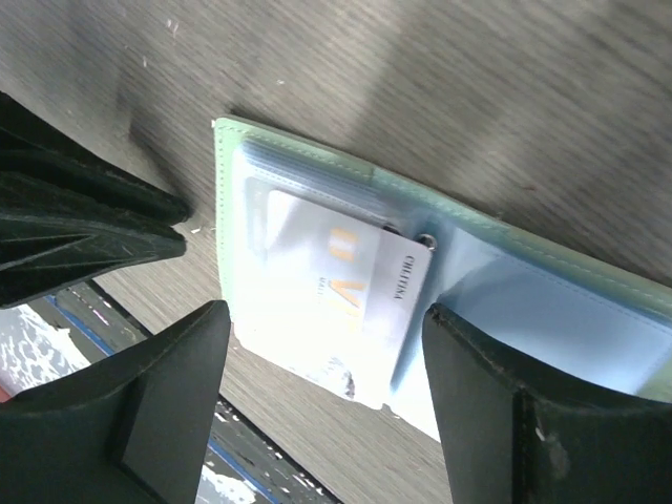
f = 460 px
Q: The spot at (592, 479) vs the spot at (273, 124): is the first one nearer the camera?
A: yes
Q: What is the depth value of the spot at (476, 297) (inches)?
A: 5.3in
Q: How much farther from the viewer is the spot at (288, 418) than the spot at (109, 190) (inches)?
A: 3.1in
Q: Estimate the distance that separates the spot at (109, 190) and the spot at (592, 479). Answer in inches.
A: 6.9in
